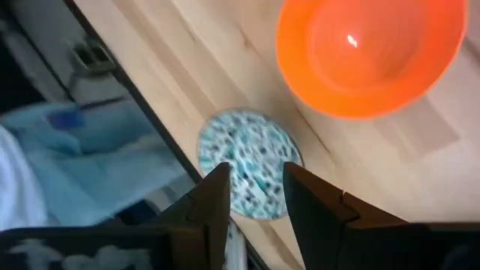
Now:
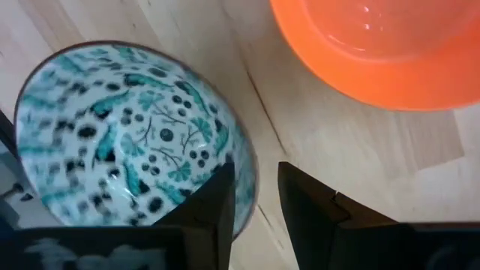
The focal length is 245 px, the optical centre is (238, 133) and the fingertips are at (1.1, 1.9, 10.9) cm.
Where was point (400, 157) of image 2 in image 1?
[409, 146]
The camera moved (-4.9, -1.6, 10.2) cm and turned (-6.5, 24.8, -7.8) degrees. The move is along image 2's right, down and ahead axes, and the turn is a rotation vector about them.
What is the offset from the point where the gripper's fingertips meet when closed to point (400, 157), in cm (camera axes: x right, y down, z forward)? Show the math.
In image 1: (409, 146)
Lens distortion: small
With the camera's turn undone = (409, 146) rotated by (6.5, -24.8, 7.8) degrees = (281, 131)
Shift in x = 281 - 400 = -119 px
Pixels from centre = 281 - 238 = 43 px
Depth = (focal length * move right - pixels from centre * move ahead) / shift = (245 * (-4.9) - 43 * 10.2) / (-119) = (-1200.5 - 438.6) / (-119) = -1639.1 / (-119) = 13.8 cm
Right of the camera = (x - centre x) * depth / focal length = (400 - 238) * 13.8 / 245 = 9.1 cm
Down from the camera = (y - centre y) * depth / focal length = (157 - 133) * 13.8 / 245 = 1.4 cm
Offset = (right, down, depth) - fingertips = (9.1, 1.4, 13.8) - (1.1, 1.9, 10.9) = (8.0, -0.5, 2.9) cm
Between the fingers? no
